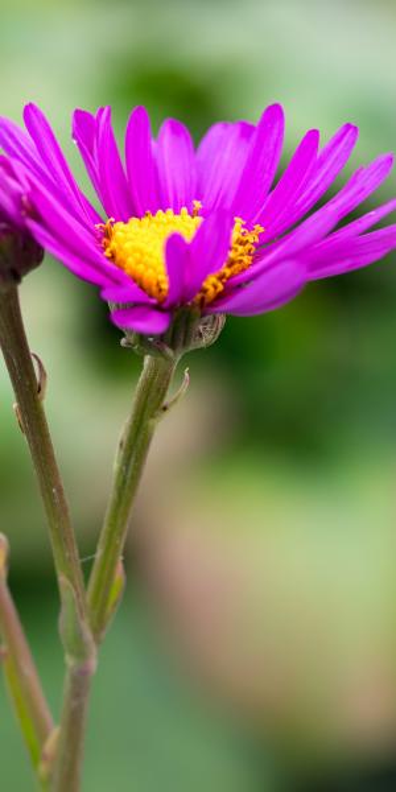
Find the distance between the flower disc floret at (151, 251) and the green stem at (126, 487). Measure in millimetres. A rough figure will do. Answer in a sentence.
The flower disc floret at (151, 251) and the green stem at (126, 487) are 21mm apart.
Estimate depth: the flower disc floret. Measure in millimetres. A rough figure will do. Answer in a sentence.
Relative to the camera, the flower disc floret sits at a depth of 141mm.
width of the green stem at (126, 487)? Measure in millimetres. A rough figure will do. Answer in a sentence.
From the image, the width of the green stem at (126, 487) is estimated at 2mm.
Let me know the length of the flower disc floret. Measure in millimetres. A rough figure will do. Answer in a sentence.
Measured end to end, the flower disc floret is approximately 13mm.
Tell me the distance between the camera and the green stem at (126, 487). Measure in millimetres. A rough figure will do. Tell me briefly.
The green stem at (126, 487) is at a depth of 142mm.
How long is it, the green stem at (126, 487)? Measure in millimetres. A rough figure will do. Answer in a sentence.
Measured along its longest side, the green stem at (126, 487) is about 25mm.
